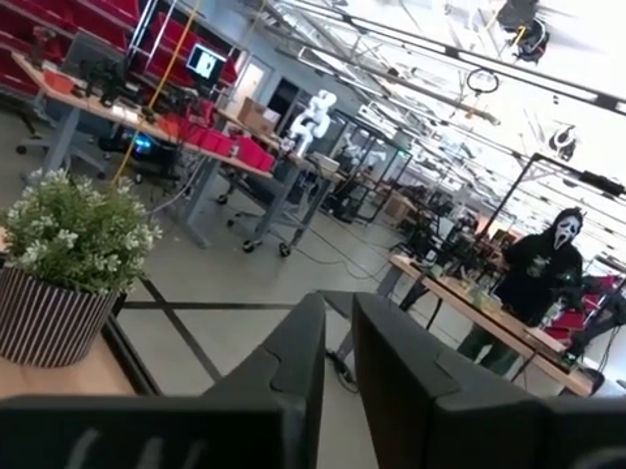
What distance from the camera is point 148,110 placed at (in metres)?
2.85

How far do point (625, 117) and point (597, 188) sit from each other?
0.71 metres

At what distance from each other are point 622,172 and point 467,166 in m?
1.45

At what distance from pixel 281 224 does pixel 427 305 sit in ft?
5.91

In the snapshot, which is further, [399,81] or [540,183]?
[399,81]

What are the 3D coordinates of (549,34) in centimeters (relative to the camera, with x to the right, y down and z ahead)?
(229.6, -194.8, 412.6)

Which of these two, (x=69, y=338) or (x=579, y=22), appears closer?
(x=69, y=338)

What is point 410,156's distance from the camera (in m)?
5.16

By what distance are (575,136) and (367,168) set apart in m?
2.22

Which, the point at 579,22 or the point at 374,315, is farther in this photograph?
the point at 579,22

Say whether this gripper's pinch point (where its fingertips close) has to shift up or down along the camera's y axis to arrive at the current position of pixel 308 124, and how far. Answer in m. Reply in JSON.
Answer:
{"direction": "up", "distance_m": 0.997}

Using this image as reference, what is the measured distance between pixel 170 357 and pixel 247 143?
1.95 m

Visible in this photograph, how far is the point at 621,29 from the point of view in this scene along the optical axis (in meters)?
3.62

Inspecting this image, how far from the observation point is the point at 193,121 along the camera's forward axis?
294.1cm

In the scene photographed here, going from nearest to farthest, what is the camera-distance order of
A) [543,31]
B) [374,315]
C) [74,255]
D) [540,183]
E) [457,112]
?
[374,315] < [74,255] < [540,183] < [543,31] < [457,112]

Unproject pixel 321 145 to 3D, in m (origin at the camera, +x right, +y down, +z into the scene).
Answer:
(0.077, -0.878, 4.117)

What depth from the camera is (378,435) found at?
0.268 ft

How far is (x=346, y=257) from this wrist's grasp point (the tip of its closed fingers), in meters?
5.19

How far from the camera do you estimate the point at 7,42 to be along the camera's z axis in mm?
3574

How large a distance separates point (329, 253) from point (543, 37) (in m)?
3.08

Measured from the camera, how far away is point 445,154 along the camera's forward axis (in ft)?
16.43

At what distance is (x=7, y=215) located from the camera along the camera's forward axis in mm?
443

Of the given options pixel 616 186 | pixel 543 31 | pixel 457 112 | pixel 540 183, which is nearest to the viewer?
pixel 616 186

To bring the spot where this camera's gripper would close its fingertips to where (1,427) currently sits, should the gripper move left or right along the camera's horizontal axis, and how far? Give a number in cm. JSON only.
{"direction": "left", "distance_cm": 3.2}

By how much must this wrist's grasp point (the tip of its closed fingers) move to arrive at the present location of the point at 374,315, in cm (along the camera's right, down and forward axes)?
(0.7, -0.2, -2.2)

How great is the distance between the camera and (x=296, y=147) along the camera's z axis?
3774mm

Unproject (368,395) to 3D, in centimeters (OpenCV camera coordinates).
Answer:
(1.1, 3.4, 8.8)
